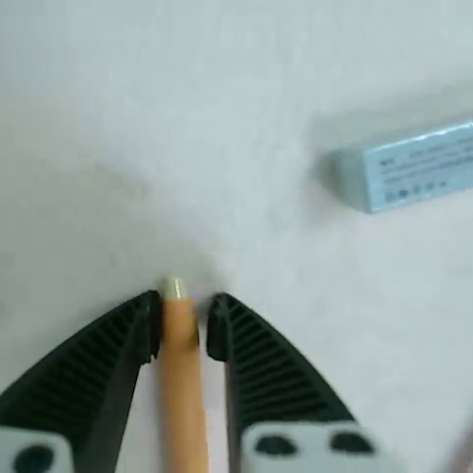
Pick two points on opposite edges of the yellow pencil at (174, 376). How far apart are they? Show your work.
Physical span ≈ 1.3 cm
Opposite edges: (159, 378), (201, 374)
Span in pixels = √((201 - 159)² + (378 - 374)²) = 42 px
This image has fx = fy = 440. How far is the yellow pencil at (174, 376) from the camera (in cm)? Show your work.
Distance from the camera = focal length × physical span / span in pixels = 440 × 1.3 / 42 = 13.6 cm
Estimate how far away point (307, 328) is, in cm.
13.6
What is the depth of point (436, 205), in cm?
12.9
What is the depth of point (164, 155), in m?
0.124
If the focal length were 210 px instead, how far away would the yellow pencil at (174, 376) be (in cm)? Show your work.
Distance from the camera = focal length × physical span / span in pixels = 210 × 1.3 / 42 = 6.5 cm
